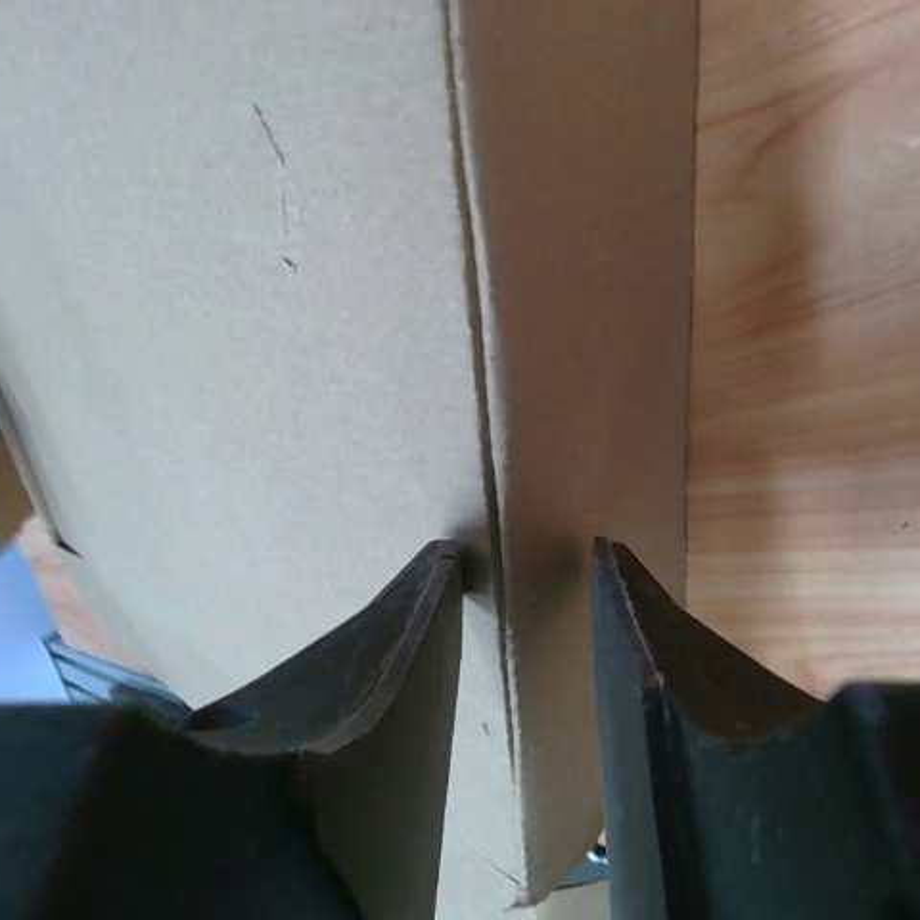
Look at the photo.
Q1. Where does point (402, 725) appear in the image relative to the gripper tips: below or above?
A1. Below.

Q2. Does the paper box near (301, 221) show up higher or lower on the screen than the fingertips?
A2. Higher.

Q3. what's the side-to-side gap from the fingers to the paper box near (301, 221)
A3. 0.033 m left.

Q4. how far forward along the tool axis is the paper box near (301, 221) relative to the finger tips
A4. About 0.039 m.

